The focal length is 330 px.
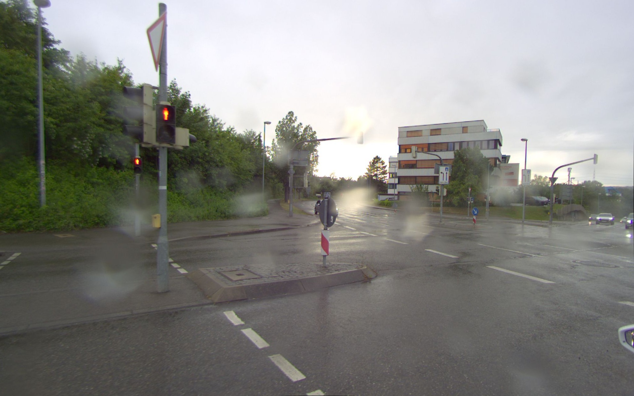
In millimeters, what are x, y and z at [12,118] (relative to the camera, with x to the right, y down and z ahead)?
(-12943, -3332, 13722)

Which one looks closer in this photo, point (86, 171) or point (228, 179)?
point (86, 171)

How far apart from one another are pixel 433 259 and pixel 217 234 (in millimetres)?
8100

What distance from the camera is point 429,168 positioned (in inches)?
2587

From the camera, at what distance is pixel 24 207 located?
11829 millimetres

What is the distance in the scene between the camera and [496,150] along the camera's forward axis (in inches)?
2354

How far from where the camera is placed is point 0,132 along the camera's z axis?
13.5m

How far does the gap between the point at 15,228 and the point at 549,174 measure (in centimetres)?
4090

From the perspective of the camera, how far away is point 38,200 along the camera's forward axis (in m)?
12.2

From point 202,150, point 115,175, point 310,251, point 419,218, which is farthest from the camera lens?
point 419,218

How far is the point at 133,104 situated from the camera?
15.5 ft

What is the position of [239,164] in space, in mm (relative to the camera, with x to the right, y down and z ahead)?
(-7495, -3283, 30690)

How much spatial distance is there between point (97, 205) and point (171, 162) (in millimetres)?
7065

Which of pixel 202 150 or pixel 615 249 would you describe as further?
pixel 202 150

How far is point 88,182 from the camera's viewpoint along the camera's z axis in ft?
50.5

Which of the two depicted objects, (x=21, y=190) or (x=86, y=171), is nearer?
(x=21, y=190)

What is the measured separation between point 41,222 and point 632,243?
23935 millimetres

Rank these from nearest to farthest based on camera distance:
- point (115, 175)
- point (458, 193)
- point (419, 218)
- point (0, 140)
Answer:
1. point (0, 140)
2. point (115, 175)
3. point (419, 218)
4. point (458, 193)

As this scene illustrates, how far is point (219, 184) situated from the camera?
2717 cm

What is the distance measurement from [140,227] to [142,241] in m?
3.33

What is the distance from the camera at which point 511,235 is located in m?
15.9

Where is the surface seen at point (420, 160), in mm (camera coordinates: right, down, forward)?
(20755, -7819, 66650)

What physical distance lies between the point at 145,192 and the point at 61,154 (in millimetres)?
3922
